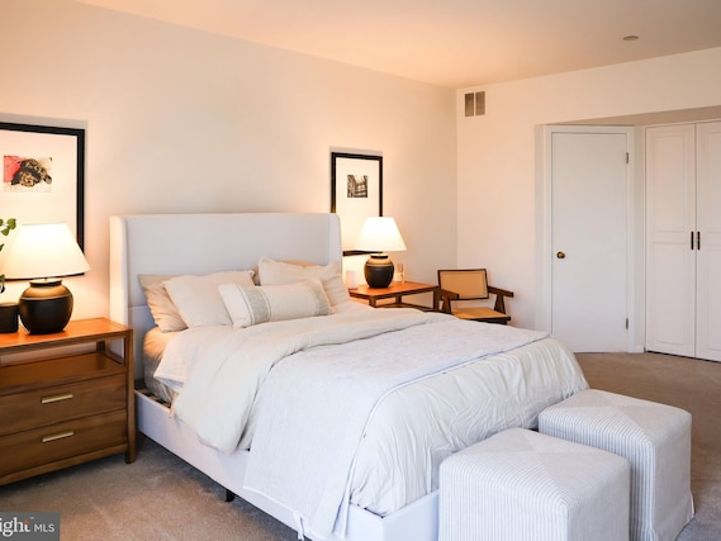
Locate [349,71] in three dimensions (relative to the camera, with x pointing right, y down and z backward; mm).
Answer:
(-90, -1589, -5043)

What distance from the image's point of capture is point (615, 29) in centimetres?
411

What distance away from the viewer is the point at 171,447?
322 cm

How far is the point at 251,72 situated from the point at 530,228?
283 centimetres

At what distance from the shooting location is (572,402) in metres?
2.79

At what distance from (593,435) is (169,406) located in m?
2.10

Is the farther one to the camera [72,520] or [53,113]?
[53,113]

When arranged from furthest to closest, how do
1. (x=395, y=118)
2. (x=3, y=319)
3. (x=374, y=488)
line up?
(x=395, y=118)
(x=3, y=319)
(x=374, y=488)

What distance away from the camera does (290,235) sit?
448 centimetres

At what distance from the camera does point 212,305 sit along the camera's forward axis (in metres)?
3.55

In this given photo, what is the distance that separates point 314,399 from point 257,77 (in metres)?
2.78

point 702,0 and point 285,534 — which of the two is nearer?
point 285,534

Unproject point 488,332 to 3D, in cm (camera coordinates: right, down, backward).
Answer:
(67, 32, -326)

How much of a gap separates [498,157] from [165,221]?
329 cm

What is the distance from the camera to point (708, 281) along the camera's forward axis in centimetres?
533

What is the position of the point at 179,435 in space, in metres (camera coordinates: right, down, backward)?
(-0.89, 0.81, -3.14)

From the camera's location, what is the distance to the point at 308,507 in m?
2.29

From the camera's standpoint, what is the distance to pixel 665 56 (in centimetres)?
482

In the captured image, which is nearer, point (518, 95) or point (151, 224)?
point (151, 224)

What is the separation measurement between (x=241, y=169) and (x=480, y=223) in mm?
2591

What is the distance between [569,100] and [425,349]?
3.43 m

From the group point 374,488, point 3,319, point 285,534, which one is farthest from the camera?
point 3,319

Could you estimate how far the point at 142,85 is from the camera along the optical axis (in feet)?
12.7
